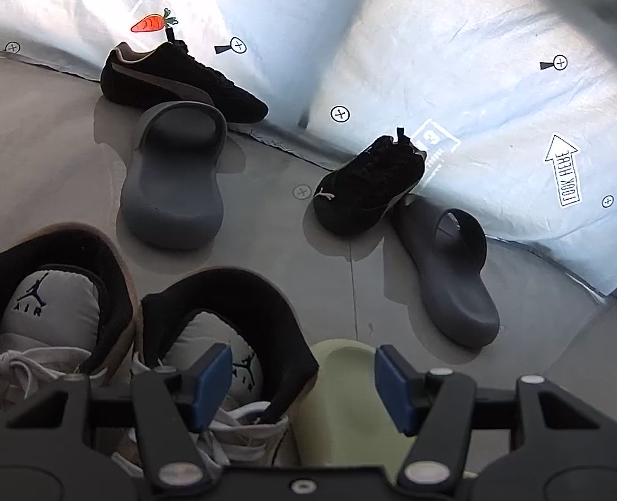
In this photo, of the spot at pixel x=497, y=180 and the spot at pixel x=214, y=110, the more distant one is the spot at pixel x=497, y=180.
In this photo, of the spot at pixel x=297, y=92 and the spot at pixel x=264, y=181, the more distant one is the spot at pixel x=297, y=92.
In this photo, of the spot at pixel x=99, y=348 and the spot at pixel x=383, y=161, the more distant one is the spot at pixel x=383, y=161.
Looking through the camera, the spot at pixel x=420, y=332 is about 0.425 m away.
